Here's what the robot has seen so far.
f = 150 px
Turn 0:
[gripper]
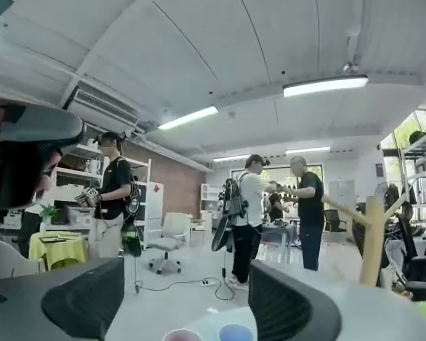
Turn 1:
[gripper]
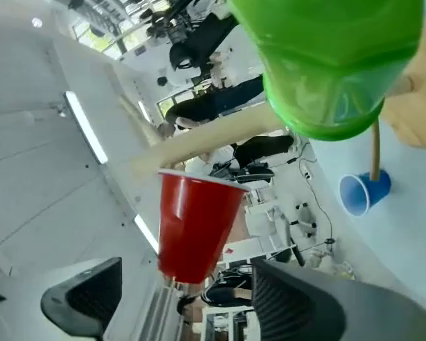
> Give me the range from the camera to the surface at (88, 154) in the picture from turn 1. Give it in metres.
2.0 metres
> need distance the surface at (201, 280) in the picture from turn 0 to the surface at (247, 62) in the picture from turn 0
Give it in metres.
3.2 metres
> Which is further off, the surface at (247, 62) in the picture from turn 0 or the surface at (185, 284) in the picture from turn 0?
the surface at (247, 62) in the picture from turn 0
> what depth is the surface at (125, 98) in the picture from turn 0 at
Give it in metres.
2.5 metres
